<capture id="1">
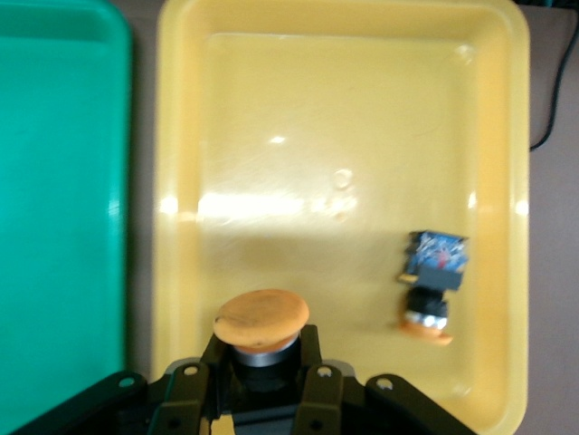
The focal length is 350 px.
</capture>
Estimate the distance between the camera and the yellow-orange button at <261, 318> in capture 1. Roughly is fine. about 139 millimetres
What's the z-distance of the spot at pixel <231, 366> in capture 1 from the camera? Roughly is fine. about 141 millimetres
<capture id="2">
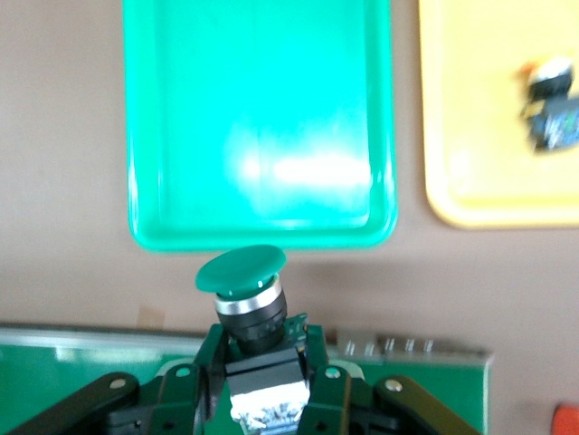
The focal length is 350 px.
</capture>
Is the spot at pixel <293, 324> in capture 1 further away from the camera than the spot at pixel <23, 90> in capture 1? no
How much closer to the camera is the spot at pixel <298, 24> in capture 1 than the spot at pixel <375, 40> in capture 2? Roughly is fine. 47 millimetres
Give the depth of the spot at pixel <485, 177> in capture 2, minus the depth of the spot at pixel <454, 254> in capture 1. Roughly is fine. 66 millimetres
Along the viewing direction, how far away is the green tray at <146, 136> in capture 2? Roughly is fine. about 345 millimetres
